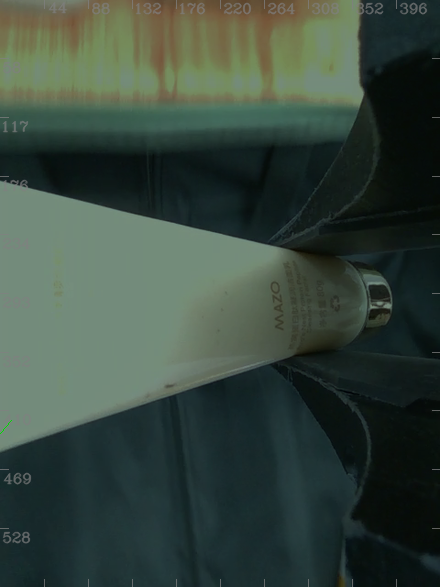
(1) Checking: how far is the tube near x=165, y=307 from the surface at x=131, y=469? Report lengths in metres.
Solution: 0.213 metres.
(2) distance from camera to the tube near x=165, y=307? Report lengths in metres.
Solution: 0.081 metres.
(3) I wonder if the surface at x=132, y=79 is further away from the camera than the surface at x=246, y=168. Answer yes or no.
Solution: Yes.
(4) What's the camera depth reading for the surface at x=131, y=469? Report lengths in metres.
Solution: 0.257 metres.
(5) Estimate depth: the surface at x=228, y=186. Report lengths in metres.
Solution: 0.263 metres.
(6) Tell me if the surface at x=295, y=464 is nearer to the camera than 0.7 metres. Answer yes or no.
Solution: Yes.
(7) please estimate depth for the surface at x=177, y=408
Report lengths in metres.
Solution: 0.275 metres.
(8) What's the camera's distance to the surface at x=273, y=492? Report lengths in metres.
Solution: 0.267 metres.
